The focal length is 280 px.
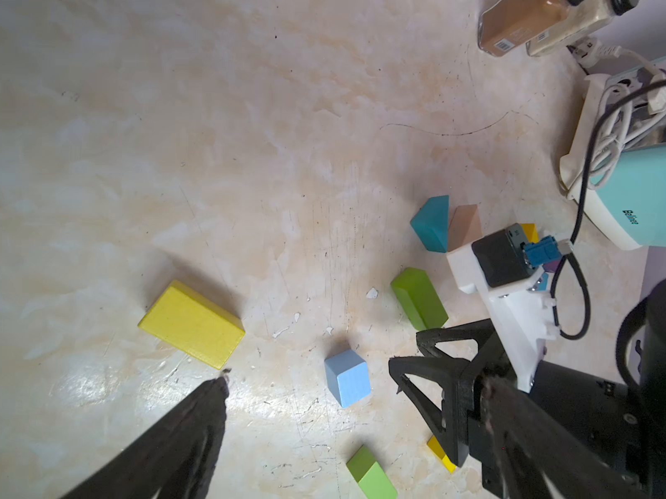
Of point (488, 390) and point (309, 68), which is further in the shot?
point (309, 68)

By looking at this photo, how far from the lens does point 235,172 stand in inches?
8.89

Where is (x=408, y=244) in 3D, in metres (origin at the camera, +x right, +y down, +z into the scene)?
(0.084, -0.006, 0.301)

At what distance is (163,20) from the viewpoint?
0.200m

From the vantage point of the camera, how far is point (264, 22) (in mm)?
226

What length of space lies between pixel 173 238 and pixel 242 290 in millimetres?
62

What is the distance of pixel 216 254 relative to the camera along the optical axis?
0.737 feet

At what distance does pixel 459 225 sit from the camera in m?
0.310

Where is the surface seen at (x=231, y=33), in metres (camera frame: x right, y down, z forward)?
(-0.078, -0.158, 0.217)

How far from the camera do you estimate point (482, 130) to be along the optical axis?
33.8 centimetres

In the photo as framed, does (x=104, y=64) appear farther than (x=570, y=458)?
Yes

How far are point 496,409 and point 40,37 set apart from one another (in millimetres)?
299

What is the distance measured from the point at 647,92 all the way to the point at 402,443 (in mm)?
500

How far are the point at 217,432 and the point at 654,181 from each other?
0.536 meters

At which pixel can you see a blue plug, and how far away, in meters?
(538, 253), 0.168 meters

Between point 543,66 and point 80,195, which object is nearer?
point 80,195

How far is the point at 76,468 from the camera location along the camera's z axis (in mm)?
201

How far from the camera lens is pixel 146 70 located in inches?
7.80

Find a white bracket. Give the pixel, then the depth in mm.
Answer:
[511, 310], 172 mm
